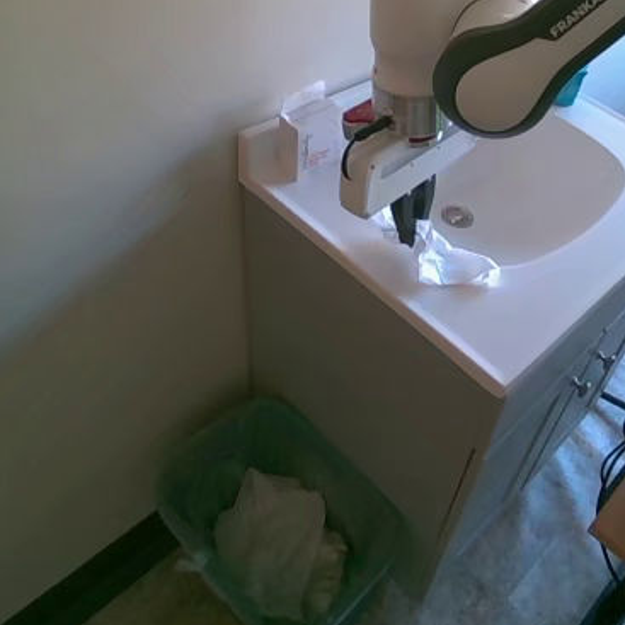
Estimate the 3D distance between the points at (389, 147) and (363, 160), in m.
0.033
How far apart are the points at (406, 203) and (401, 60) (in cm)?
18.5
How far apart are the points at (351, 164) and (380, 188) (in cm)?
4.7
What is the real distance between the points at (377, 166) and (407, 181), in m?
0.064
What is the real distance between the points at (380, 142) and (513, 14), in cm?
18.8
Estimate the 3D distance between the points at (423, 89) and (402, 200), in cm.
14.9
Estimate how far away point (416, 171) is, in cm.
74.0
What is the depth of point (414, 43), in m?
0.622
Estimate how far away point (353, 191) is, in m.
0.691
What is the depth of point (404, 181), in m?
0.731
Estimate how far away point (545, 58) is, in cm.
53.0
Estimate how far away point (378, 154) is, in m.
0.676
